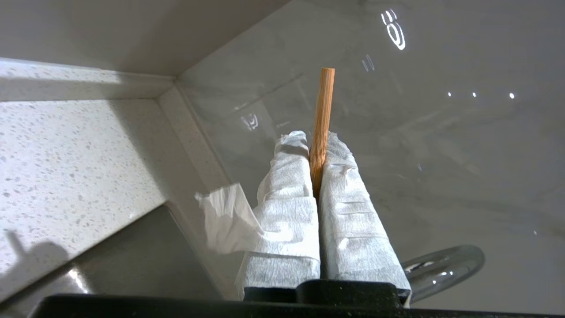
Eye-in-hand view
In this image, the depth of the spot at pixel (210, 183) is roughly 47 cm.
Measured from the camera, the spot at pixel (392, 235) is 43 cm away.
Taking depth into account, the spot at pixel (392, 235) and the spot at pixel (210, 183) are 30 cm apart.
